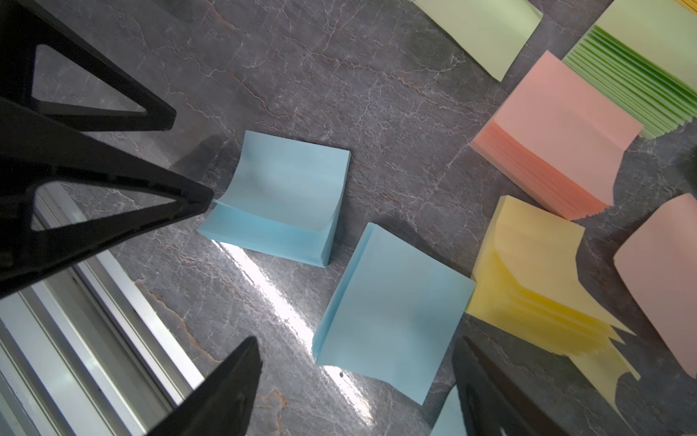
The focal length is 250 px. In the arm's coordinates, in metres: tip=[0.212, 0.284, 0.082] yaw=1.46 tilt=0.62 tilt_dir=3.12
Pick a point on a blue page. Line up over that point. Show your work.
Blue page: pixel (403, 303)
Where the gripper would land: (361, 315)
Error right in the image ≈ 0.027 m
Error up in the image ≈ 0.006 m
Image right, in the arm's axes = (cos(yaw), sin(yaw)) = (cos(1.46), sin(1.46)) = (0.111, 0.994)
Image up, in the arm's axes = (-sin(yaw), cos(yaw)) = (-0.994, 0.111)
Move = error right × image right + error up × image up = 0.027 × (0.111, 0.994) + 0.006 × (-0.994, 0.111) = (-0.003, 0.028) m
New position = tip + move = (0.212, 0.284) + (-0.003, 0.028) = (0.209, 0.312) m
Length of the move = √((-0.003)² + 0.028²) = 0.028 m
Lined up already (within 0.02 m)? 0.028 ≥ 0.02, so no
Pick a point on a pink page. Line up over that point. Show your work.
Pink page: pixel (555, 114)
Where the gripper would land: (361, 315)
Error right in the image ≈ 0.129 m
Error up in the image ≈ 0.122 m
Image right, in the arm's axes = (cos(yaw), sin(yaw)) = (cos(1.46), sin(1.46)) = (0.111, 0.994)
Image up, in the arm's axes = (-sin(yaw), cos(yaw)) = (-0.994, 0.111)
Move = error right × image right + error up × image up = 0.129 × (0.111, 0.994) + 0.122 × (-0.994, 0.111) = (-0.107, 0.142) m
New position = tip + move = (0.212, 0.284) + (-0.107, 0.142) = (0.105, 0.426) m
Length of the move = √((-0.107)² + 0.142²) = 0.178 m
Lined up already (within 0.02 m)? 0.178 ≥ 0.02, so no
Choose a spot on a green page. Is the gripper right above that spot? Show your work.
Green page: pixel (490, 26)
Where the gripper would land: (361, 315)
Error right in the image ≈ 0.095 m
Error up in the image ≈ 0.193 m
Image right, in the arm's axes = (cos(yaw), sin(yaw)) = (cos(1.46), sin(1.46)) = (0.111, 0.994)
Image up, in the arm's axes = (-sin(yaw), cos(yaw)) = (-0.994, 0.111)
Move = error right × image right + error up × image up = 0.095 × (0.111, 0.994) + 0.193 × (-0.994, 0.111) = (-0.181, 0.116) m
New position = tip + move = (0.212, 0.284) + (-0.181, 0.116) = (0.031, 0.400) m
Length of the move = √((-0.181)² + 0.116²) = 0.215 m
Lined up (within 0.02 m)? 0.215 ≥ 0.02, so no
